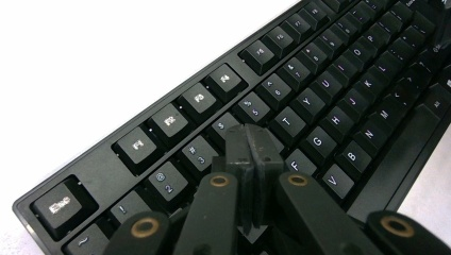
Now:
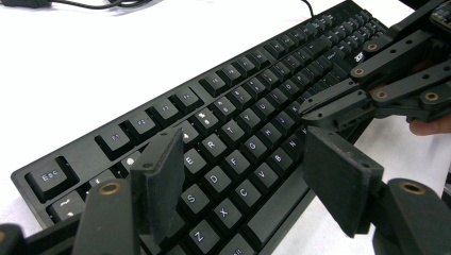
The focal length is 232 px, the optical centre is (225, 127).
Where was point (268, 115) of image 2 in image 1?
[334, 95]
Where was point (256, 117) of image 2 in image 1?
[319, 100]
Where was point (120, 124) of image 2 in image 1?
[142, 125]
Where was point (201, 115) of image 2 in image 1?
[246, 103]
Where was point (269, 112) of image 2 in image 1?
[335, 91]
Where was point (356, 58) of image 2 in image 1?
[443, 1]
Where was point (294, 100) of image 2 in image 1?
[365, 71]
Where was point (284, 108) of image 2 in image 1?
[353, 85]
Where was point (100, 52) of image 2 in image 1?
[107, 23]
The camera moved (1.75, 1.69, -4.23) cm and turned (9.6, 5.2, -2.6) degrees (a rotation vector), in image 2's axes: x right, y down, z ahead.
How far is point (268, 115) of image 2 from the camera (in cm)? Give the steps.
Match in image 1: (334, 95)
Lens distortion: small
Corrected for the turn = (334, 95) rotated by (-9.6, -5.2, 2.6) degrees = (309, 139)
Disparity in x = 309 - 268 = 41 px
Pixels from centre = 309 - 225 = 84 px
Depth = (focal length * move right - pixels from centre * move ahead) / disparity = (232 * 1.75 - 84 * (-4.23)) / 41 = (406 - (-355.32)) / 41 = 761.32 / 41 = 18.6 cm
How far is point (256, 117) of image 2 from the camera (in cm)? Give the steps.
Match in image 1: (319, 100)
Lens distortion: small
Corrected for the turn = (319, 100) rotated by (-9.6, -5.2, 2.6) degrees = (295, 143)
Disparity in x = 295 - 256 = 39 px
Pixels from centre = 295 - 225 = 70 px
Depth = (focal length * move right - pixels from centre * move ahead) / disparity = (232 * 1.75 - 70 * (-4.23)) / 39 = (406 - (-296.1)) / 39 = 702.1 / 39 = 18.0 cm
